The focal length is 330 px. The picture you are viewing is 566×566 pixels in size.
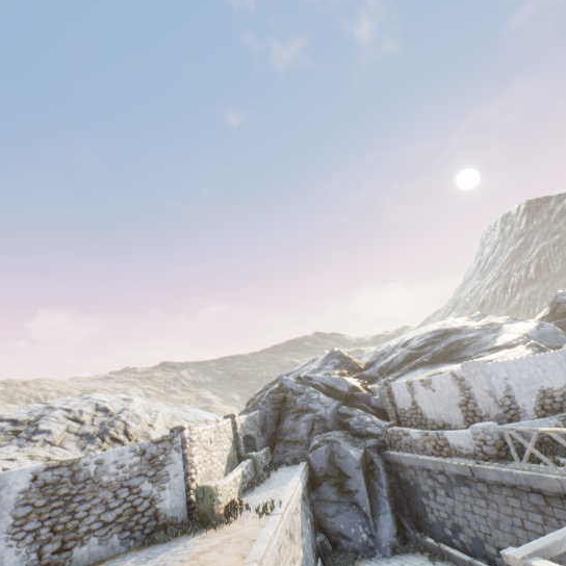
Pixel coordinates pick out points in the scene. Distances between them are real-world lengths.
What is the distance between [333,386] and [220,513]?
37.5ft

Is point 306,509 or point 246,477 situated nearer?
point 306,509

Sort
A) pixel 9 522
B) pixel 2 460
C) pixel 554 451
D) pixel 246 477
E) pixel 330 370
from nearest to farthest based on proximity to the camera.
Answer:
pixel 9 522
pixel 554 451
pixel 2 460
pixel 246 477
pixel 330 370

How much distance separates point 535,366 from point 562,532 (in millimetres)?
7578

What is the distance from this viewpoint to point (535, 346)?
18.4 m

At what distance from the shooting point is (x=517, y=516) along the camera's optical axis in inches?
429

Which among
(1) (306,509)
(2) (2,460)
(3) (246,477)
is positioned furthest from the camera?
(3) (246,477)

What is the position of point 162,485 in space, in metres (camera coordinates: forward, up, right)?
(11.82, -7.04, -4.23)

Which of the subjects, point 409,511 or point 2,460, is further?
point 409,511

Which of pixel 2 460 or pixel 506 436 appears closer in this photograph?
pixel 506 436

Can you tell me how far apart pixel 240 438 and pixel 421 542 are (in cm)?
905

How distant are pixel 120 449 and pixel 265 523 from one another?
5510 millimetres

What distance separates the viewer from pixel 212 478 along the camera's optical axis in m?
14.3

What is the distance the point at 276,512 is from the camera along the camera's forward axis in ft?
36.2

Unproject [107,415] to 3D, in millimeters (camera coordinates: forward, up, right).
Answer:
(20057, -8007, -10648)

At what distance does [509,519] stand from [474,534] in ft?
6.06

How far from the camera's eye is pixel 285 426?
68.8 ft

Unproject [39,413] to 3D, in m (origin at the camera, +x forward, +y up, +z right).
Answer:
(19.77, -7.87, -14.75)

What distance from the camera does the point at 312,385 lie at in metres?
22.3

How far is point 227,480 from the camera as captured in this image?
44.8 feet

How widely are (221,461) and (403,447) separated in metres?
8.49

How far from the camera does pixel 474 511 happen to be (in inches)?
488

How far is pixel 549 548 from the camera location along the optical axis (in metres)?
6.94
